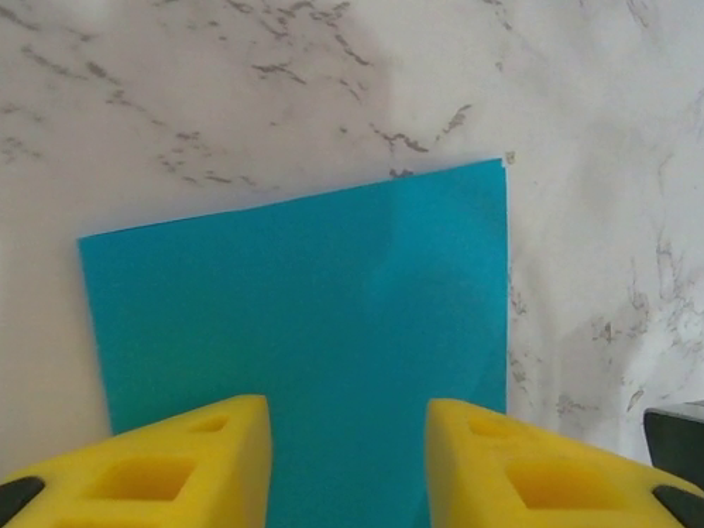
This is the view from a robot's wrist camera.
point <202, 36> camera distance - 8.1 centimeters
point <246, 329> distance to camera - 9.1 centimeters
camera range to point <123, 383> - 7.9 centimeters
